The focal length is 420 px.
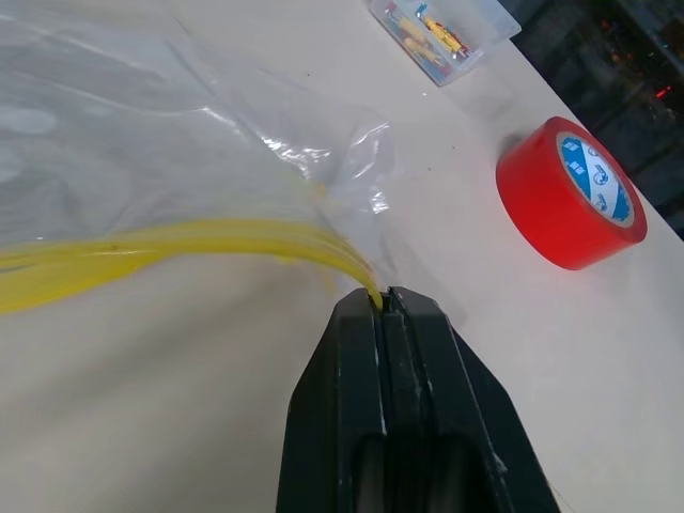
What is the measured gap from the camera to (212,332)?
0.139 metres

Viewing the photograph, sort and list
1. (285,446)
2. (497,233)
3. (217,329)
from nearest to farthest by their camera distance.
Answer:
1. (285,446)
2. (217,329)
3. (497,233)

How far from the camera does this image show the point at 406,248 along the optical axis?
225 millimetres

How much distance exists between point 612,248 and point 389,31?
0.777ft

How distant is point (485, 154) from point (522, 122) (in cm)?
9.7

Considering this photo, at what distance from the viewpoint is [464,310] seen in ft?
0.752

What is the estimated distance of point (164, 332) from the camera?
0.136m

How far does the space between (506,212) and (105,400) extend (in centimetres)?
27.9

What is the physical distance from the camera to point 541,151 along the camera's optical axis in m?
0.299

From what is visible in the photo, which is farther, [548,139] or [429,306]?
[548,139]

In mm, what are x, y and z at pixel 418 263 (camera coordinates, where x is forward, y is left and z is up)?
(225, -44, -4)

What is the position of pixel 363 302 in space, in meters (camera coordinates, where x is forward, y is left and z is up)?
(0.082, -0.005, -0.009)

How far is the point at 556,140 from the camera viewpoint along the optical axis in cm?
30.4

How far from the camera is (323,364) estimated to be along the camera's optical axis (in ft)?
0.230

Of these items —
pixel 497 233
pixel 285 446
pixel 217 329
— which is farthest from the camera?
pixel 497 233

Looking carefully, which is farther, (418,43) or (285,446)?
(418,43)

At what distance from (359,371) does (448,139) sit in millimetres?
279

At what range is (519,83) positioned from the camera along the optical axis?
0.436 meters

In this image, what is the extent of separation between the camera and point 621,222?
29.8 cm

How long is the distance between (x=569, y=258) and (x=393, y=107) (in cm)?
16.7

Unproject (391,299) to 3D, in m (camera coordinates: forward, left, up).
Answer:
(0.087, -0.011, -0.009)

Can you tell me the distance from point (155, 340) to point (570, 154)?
1.032 feet

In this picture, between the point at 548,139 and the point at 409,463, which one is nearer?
the point at 409,463
